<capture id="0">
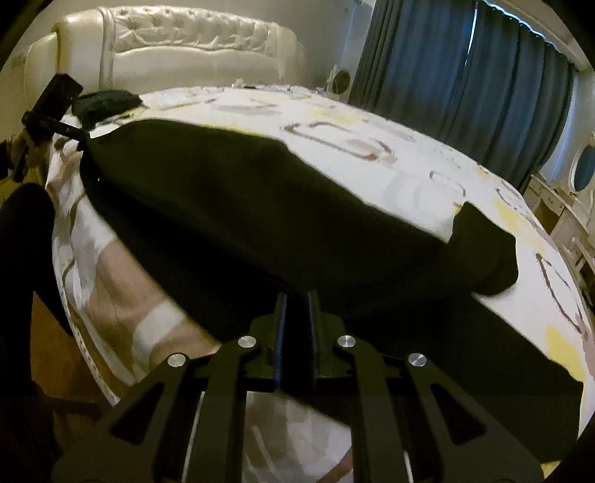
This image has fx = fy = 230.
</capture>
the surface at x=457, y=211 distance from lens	36.9 cm
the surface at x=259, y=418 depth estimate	8.8 cm
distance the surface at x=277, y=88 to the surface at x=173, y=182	153.1 cm
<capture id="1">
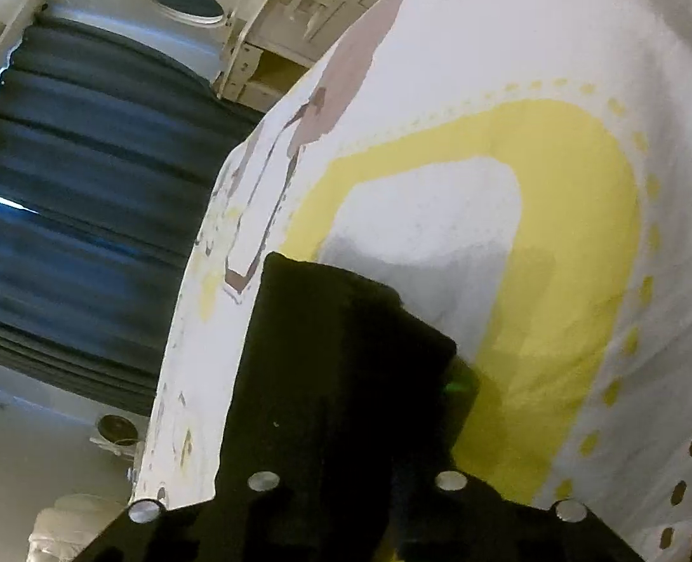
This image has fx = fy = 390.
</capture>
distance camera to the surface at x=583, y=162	8.5 cm
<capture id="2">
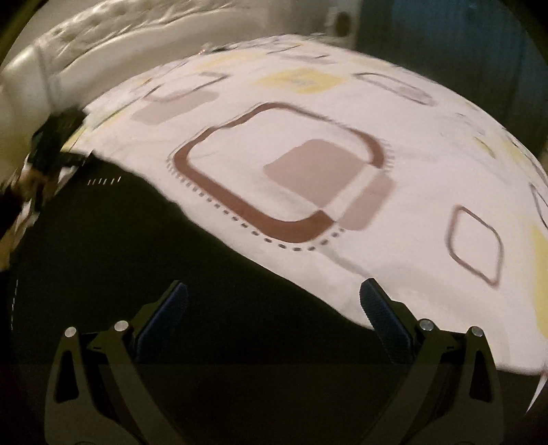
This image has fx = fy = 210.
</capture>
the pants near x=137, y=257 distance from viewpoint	17.3 cm
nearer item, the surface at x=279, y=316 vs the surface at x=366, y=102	the surface at x=279, y=316
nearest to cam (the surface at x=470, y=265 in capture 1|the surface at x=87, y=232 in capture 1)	the surface at x=470, y=265 in capture 1
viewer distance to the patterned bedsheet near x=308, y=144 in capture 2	26.5 cm
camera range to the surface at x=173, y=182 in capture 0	20.2 cm
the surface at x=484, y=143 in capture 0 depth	200.3 cm
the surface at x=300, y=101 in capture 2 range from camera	34.4 cm
